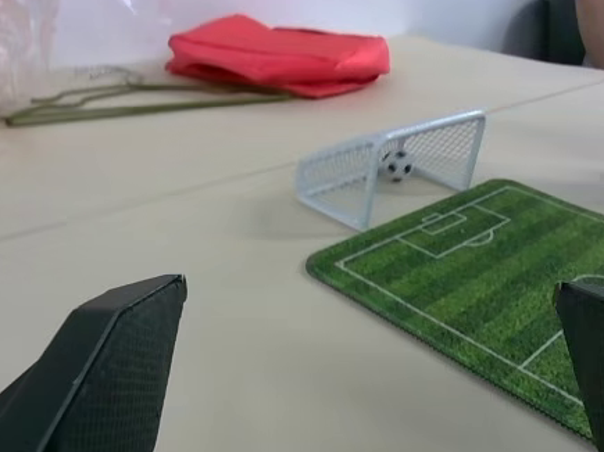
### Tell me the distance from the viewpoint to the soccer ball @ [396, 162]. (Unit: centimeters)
That's 38.3 cm.

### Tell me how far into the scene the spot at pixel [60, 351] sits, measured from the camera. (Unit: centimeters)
It's 6.8 cm away.

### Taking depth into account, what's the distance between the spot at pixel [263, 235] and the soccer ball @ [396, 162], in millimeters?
My estimate is 128 mm.

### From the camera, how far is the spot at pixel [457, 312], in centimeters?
Around 23.8 cm.

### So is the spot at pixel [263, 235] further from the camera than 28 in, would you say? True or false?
false

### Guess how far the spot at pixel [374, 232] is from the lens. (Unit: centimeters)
I'd estimate 30.6 cm.

